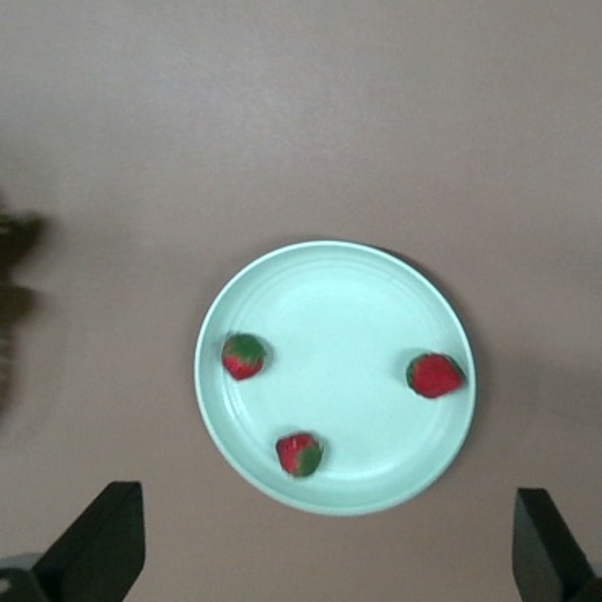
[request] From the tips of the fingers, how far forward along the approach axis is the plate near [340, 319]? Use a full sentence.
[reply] In the gripper's forward direction, the gap from the tips to the plate measures 29.2 cm.
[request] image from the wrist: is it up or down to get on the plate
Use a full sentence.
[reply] For the fingers to point right at the plate, the wrist-cam view says move up.
